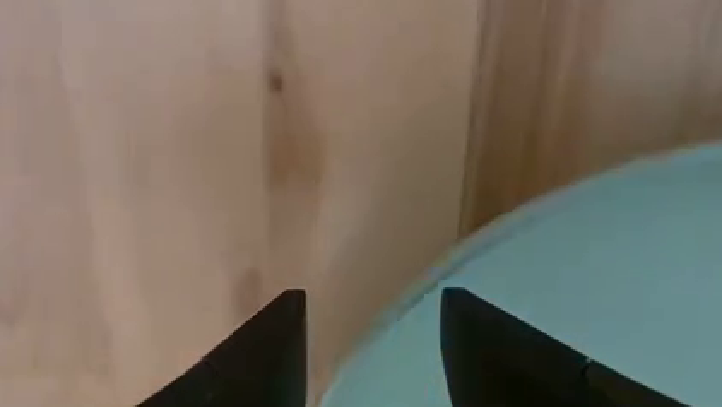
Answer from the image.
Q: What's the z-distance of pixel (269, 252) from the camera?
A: 142 millimeters
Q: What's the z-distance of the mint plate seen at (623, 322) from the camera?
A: 149 millimeters
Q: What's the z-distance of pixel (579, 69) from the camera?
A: 129 millimeters
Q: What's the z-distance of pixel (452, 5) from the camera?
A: 123 millimeters
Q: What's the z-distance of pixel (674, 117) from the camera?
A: 134 millimeters
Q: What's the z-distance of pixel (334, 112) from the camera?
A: 130 millimeters
